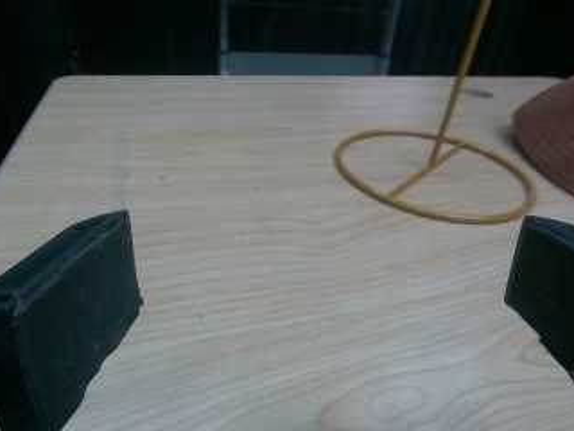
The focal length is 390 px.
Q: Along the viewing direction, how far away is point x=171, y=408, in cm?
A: Approximately 14.3 centimeters.
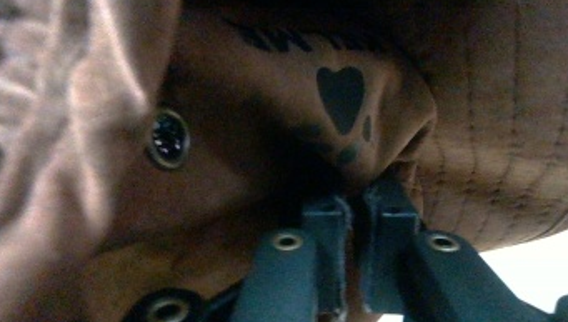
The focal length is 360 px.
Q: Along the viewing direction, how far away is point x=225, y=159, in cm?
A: Approximately 7.9 centimeters.
